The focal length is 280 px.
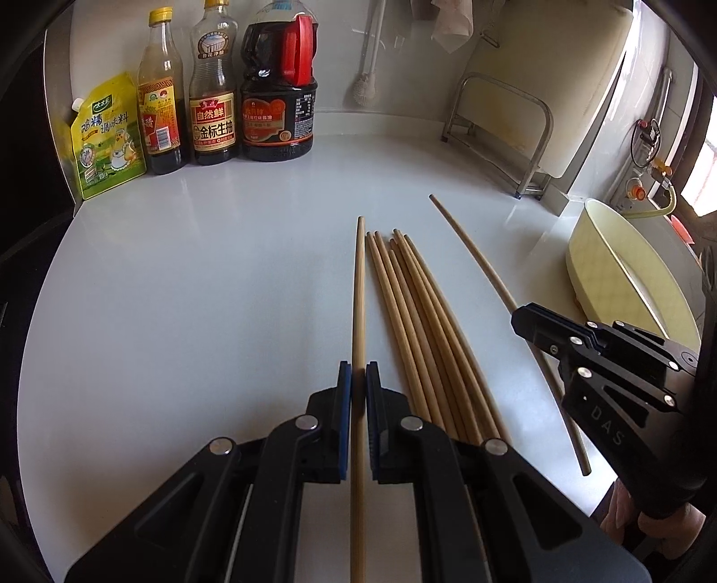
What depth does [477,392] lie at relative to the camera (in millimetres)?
153

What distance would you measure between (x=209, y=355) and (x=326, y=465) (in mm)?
124

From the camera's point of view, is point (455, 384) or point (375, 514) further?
point (455, 384)

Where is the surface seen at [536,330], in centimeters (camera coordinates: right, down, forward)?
(10.0, 1.7, 13.0)

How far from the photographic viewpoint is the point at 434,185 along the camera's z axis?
330 millimetres

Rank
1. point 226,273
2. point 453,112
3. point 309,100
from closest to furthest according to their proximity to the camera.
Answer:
point 226,273 < point 309,100 < point 453,112

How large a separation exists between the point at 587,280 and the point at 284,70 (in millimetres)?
405

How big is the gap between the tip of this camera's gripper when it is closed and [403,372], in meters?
0.05

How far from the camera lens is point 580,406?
0.259 ft

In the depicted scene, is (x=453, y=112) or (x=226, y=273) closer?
(x=226, y=273)

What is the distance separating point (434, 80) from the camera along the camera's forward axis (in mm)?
369

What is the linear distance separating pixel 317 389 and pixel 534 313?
0.441 ft

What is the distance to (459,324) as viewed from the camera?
0.648 feet

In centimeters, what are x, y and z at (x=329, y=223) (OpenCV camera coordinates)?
(-2.6, -7.1, 24.7)

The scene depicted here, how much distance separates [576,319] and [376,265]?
0.22m

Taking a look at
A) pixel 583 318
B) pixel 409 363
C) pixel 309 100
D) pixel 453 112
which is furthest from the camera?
pixel 453 112

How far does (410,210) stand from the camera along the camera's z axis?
28.1 cm

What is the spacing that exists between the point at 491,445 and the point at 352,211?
0.24 m

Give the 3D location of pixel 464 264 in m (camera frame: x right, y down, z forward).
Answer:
(0.099, -0.033, 0.240)

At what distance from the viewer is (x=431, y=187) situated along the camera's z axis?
1.069 feet

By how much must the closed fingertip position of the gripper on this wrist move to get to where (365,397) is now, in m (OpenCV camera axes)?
(0.004, 0.005, -0.021)

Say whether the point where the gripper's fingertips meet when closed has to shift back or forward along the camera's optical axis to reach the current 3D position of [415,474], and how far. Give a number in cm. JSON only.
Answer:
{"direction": "back", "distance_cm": 6.6}

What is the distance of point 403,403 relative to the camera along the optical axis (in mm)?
92

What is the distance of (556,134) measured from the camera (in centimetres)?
26.2

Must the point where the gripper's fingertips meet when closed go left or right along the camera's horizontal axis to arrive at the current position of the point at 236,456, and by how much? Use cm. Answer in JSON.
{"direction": "left", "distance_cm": 3.4}

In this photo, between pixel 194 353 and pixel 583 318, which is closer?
pixel 194 353

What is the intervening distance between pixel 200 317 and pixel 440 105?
537mm
